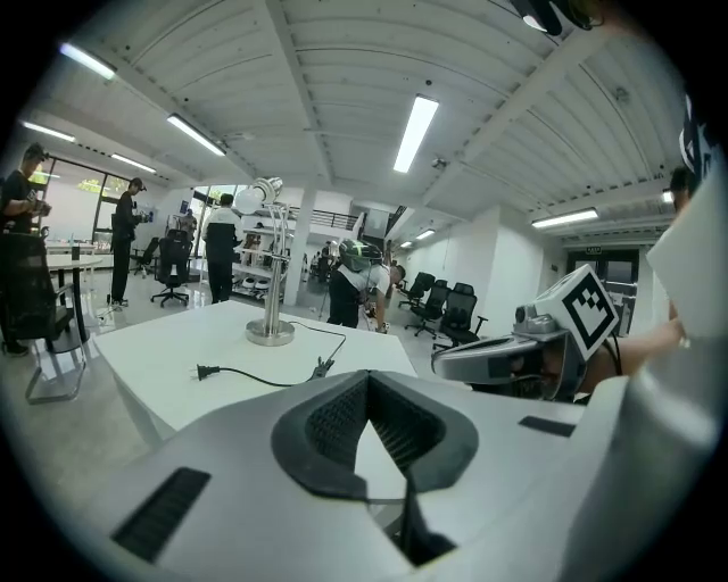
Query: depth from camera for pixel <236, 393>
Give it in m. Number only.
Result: 0.23
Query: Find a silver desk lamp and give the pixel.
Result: <273, 301>
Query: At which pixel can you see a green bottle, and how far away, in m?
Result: Green bottle not visible
